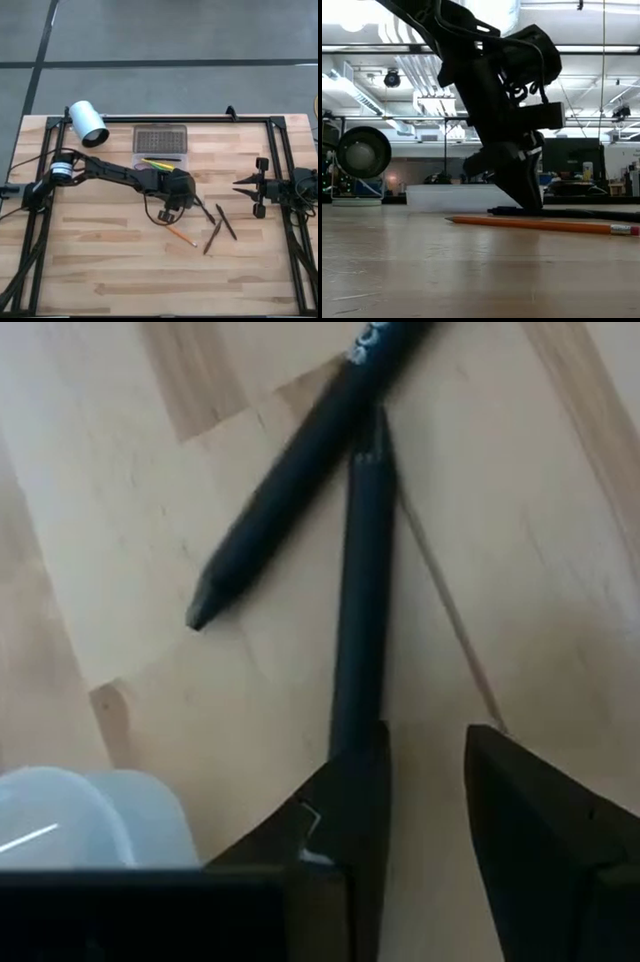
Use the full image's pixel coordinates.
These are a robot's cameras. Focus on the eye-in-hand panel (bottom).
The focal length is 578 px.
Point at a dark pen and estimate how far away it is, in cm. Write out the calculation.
Location: (361, 589)
Edge pixels: (340, 581), (390, 585)
Size in the image = sqrt((390 - 340)^2 + (585 - 581)^2) = 50 px
Actual size: about 1.0 cm
Depth = focal length * actual size / size in the image = 578 * 1.0 / 50 = 11.6 cm
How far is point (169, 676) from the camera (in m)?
0.13
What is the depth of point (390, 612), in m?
0.12
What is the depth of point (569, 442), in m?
0.11
